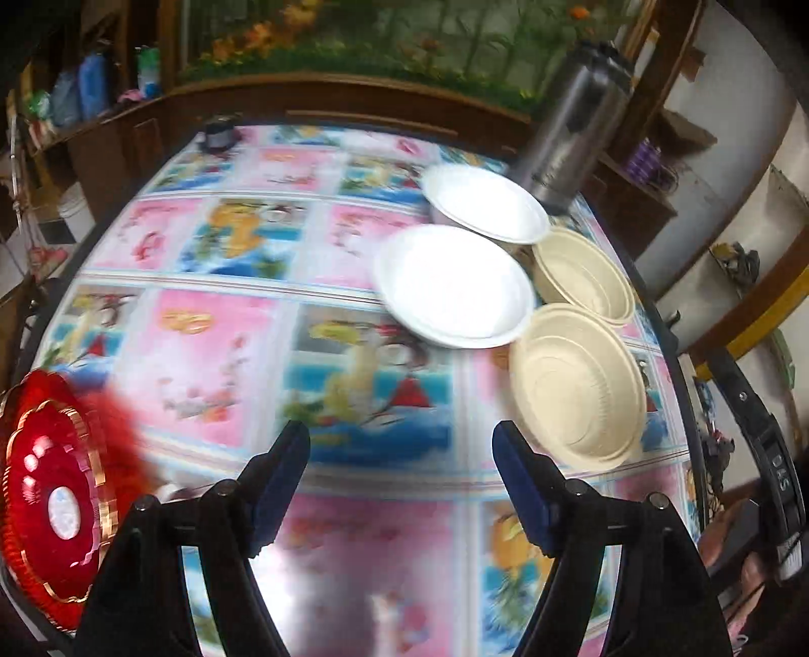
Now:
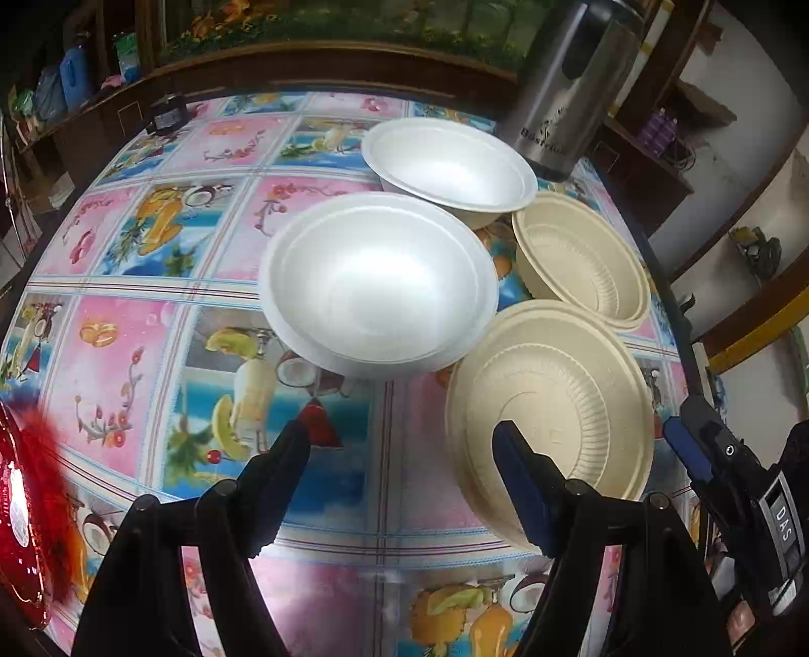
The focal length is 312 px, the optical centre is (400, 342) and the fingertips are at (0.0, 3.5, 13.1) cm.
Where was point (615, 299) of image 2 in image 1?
[608, 307]
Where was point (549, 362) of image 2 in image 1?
[566, 350]
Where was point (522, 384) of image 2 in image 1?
[548, 365]
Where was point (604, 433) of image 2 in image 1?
[608, 403]
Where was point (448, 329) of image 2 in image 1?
[505, 322]
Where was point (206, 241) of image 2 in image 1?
[292, 252]
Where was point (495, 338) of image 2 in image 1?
[532, 330]
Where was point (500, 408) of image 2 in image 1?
[535, 382]
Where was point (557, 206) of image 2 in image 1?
[563, 238]
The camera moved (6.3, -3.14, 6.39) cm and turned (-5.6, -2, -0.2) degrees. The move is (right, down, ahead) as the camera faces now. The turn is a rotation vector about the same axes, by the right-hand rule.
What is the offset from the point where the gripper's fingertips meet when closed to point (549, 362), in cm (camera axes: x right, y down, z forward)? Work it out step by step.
In image 1: (566, 350)
Lens distortion: large, but it mostly cancels out here
Without the rotation = (566, 350) rotated by (5.6, 2, 0.2) degrees = (581, 320)
Parallax in y = 320 - 362 = -42 px
Pixels from centre = 320 - 342 = -22 px
Depth = (focal length * move down - pixels from centre * move ahead) / parallax = (312 * (-3.14) - (-22) * 6.39) / (-42) = (-979.68 - (-140.58)) / (-42) = -839.1 / (-42) = 20.0 cm
Right of the camera ≈ 10.4 cm
Down from the camera ≈ 1.4 cm
Offset = (right, down, depth) - fingertips = (10.4, 1.4, 20.0) - (0.0, 3.5, 13.1) = (10.4, -2.1, 6.9) cm
Would closing now pinch that exact spot? no
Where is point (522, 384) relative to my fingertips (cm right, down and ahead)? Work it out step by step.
In image 1: (548, 365)
Lens distortion: small
Without the rotation = (548, 365) rotated by (5.6, 2, 0.2) degrees = (561, 335)
Parallax in y = 335 - 384 = -49 px
Pixels from centre = 335 - 342 = -7 px
Depth = (focal length * move down - pixels from centre * move ahead) / parallax = (312 * (-3.14) - (-7) * 6.39) / (-49) = (-979.68 - (-44.73)) / (-49) = -934.95 / (-49) = 19.1 cm
Right of the camera ≈ 7.9 cm
Down from the camera ≈ 2.7 cm
Offset = (right, down, depth) - fingertips = (7.9, 2.7, 19.1) - (0.0, 3.5, 13.1) = (7.9, -0.8, 6.0) cm
Would closing now pinch that exact spot? no
